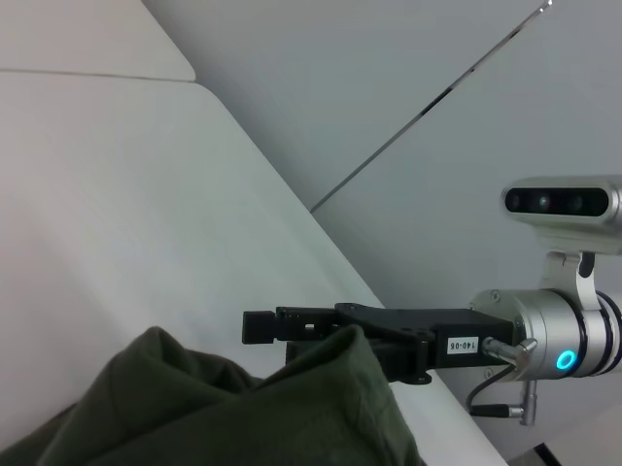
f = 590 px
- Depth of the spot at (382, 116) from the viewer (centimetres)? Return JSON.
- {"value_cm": 69.2}
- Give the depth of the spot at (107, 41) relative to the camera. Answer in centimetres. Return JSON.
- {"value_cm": 60.1}
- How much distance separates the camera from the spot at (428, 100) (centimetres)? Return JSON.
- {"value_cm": 67.0}
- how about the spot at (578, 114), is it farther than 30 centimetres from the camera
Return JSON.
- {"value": true}
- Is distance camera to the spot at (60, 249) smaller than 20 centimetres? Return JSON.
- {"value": false}
